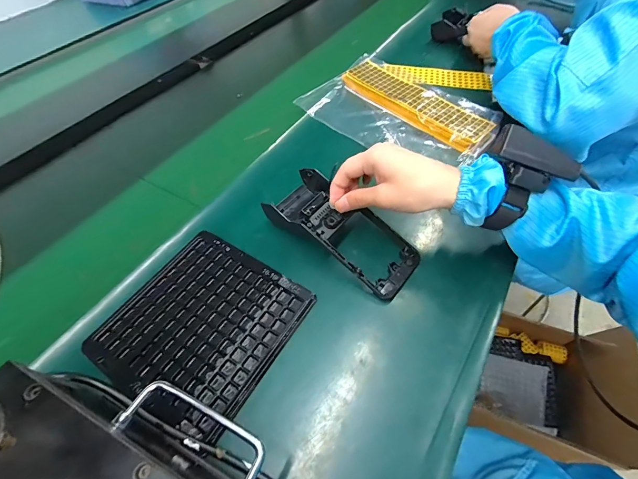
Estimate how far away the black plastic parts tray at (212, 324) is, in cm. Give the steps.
Edge pixels: (254, 257), (146, 410)
Physical size ≈ 18.5 cm
Size in pixels = √((254 - 146)² + (410 - 257)²) = 187 px
Focal length ≈ 330 px
Depth = focal length × physical size / size in pixels = 330 × 18.5 / 187 = 32.6 cm
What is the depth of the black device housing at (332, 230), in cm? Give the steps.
Edge pixels: (261, 203), (390, 300)
Physical size ≈ 18.8 cm
Size in pixels = √((390 - 261)² + (300 - 203)²) = 161 px
Depth = focal length × physical size / size in pixels = 330 × 18.8 / 161 = 38.5 cm
